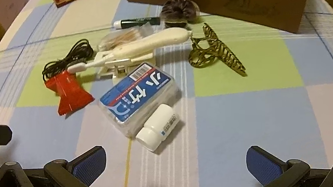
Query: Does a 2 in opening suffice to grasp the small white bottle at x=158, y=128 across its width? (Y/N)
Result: Y
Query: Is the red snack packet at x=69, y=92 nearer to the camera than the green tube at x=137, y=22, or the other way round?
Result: red snack packet
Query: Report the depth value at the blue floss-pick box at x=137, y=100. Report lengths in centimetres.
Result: 24.4
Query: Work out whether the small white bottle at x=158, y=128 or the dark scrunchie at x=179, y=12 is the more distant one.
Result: dark scrunchie
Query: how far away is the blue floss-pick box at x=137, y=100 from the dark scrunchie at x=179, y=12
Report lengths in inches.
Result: 7.3
